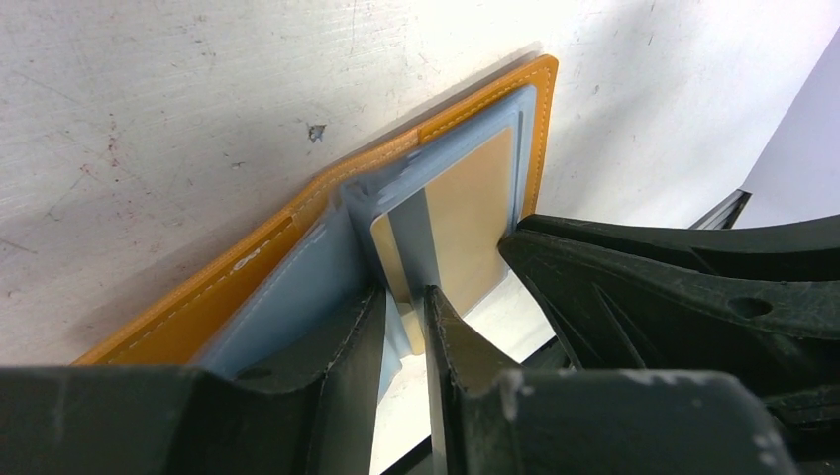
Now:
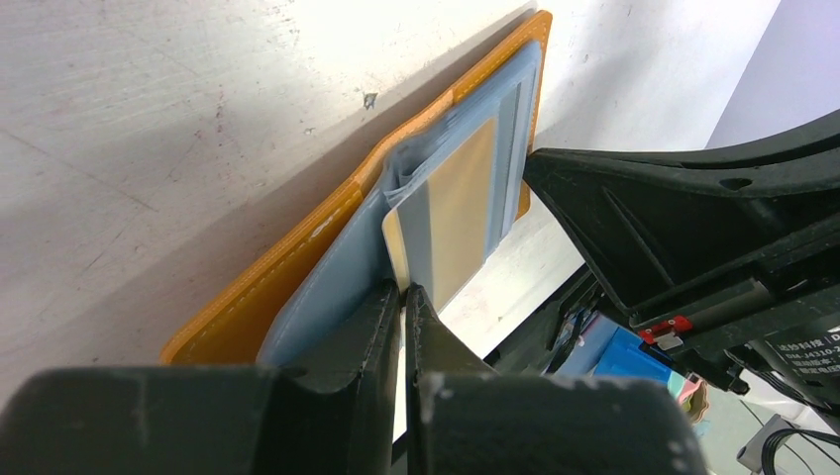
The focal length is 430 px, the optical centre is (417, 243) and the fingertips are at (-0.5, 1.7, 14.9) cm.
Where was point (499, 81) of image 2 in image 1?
[480, 125]
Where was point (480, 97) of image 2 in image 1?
[454, 139]
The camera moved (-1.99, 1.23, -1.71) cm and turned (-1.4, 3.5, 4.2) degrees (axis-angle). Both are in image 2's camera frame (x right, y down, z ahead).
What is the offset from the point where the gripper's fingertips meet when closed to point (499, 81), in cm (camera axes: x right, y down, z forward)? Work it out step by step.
Match in image 1: (480, 125)
Lens distortion: small
Without the rotation = (480, 125) rotated by (1.4, -3.5, -4.2) degrees = (445, 111)
Disparity in x = 445 - 499 = -54 px
Pixels from centre = 445 - 417 = 28 px
Depth = (focal length × move right - pixels from centre × move ahead) / disparity = (430 × (-1.99) - 28 × (-1.71)) / (-54) = (-855.7 - (-47.88)) / (-54) = -807.82 / (-54) = 15.0 cm
Right of the camera = (x - centre x) × depth / focal length = (499 - 417) × 15.0 / 430 = 2.9 cm
Down from the camera = (y - centre y) × depth / focal length = (81 - 243) × 15.0 / 430 = -5.7 cm
Offset = (right, down, depth) - fingertips = (2.9, -5.7, 15.0) - (-0.5, 1.7, 14.9) = (3.4, -7.4, 0.1) cm
Between the fingers? no
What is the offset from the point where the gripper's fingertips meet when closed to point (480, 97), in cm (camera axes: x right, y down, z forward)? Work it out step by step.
Match in image 1: (454, 139)
Lens distortion: small
Without the rotation = (454, 139) rotated by (1.4, -3.5, -4.2) degrees = (420, 127)
Disparity in x = 420 - 480 = -60 px
Pixels from centre = 420 - 417 = 3 px
Depth = (focal length × move right - pixels from centre × move ahead) / disparity = (430 × (-1.99) - 3 × (-1.71)) / (-60) = (-855.7 - (-5.13)) / (-60) = -850.57 / (-60) = 14.2 cm
Right of the camera = (x - centre x) × depth / focal length = (480 - 417) × 14.2 / 430 = 2.1 cm
Down from the camera = (y - centre y) × depth / focal length = (97 - 243) × 14.2 / 430 = -4.8 cm
Offset = (right, down, depth) - fingertips = (2.1, -4.8, 14.2) - (-0.5, 1.7, 14.9) = (2.6, -6.5, -0.7) cm
Between the fingers? no
